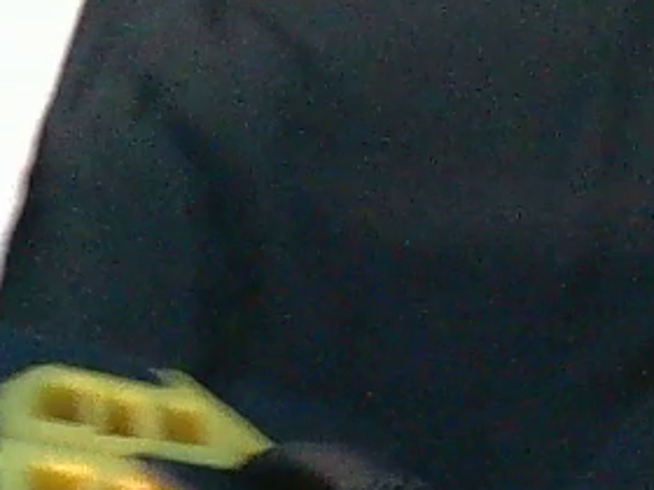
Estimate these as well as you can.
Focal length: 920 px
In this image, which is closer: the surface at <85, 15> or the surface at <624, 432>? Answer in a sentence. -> Comparing the surface at <85, 15> and the surface at <624, 432>, the smaller distance from the camera belongs to the surface at <624, 432>.
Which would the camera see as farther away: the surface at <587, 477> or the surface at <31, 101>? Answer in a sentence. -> Of the two, the surface at <587, 477> and the surface at <31, 101>, the farther is the surface at <31, 101>.
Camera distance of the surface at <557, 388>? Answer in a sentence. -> The range from the camera to the surface at <557, 388> is 27cm.
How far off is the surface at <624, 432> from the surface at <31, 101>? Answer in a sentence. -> From the surface at <31, 101> to the surface at <624, 432> it is 36cm.
